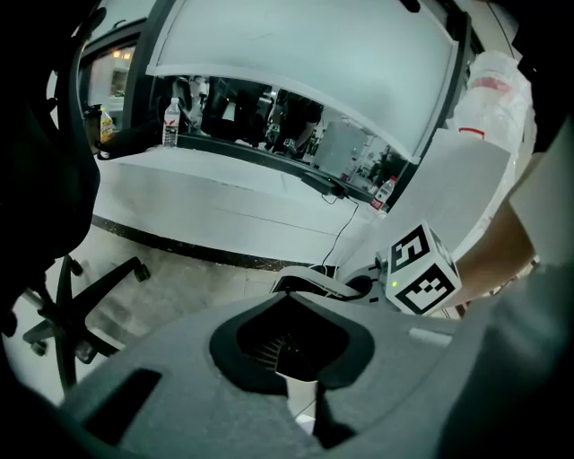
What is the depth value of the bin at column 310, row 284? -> 0.215 m
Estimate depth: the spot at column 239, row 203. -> 0.406 m
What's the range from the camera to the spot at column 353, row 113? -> 0.530 m
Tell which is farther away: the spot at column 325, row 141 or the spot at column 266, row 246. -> The spot at column 325, row 141
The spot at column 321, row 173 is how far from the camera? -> 0.722 m
